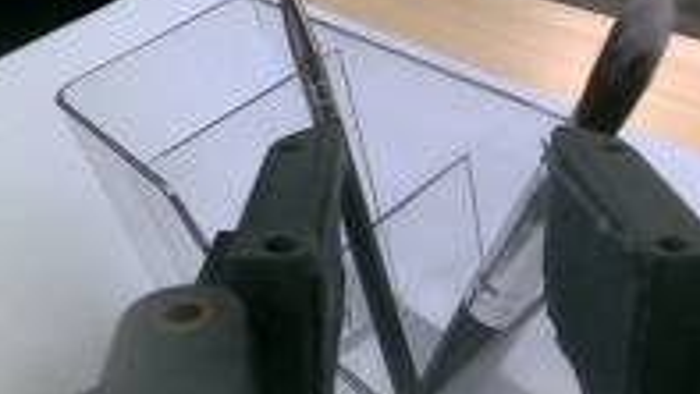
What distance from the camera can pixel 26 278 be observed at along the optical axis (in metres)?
0.30

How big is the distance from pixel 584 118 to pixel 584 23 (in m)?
0.31

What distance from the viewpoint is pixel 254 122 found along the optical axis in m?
0.18

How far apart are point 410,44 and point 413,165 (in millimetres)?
202

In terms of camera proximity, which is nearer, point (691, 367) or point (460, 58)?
point (691, 367)

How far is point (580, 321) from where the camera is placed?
0.09m

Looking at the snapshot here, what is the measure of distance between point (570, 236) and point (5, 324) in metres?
0.24

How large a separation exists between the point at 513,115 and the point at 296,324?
8.6 cm

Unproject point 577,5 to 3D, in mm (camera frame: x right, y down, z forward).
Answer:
(513, -433, 1695)

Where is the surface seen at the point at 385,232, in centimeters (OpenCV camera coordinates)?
(0.8, 0.7, 16.4)

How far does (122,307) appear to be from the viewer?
10.83 inches

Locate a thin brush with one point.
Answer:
(314, 72)

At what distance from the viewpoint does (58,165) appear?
0.35m

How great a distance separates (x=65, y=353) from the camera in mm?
264

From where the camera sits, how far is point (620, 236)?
77 mm

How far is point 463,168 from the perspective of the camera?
167mm

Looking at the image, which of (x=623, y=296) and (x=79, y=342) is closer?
(x=623, y=296)

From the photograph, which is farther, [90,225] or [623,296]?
[90,225]
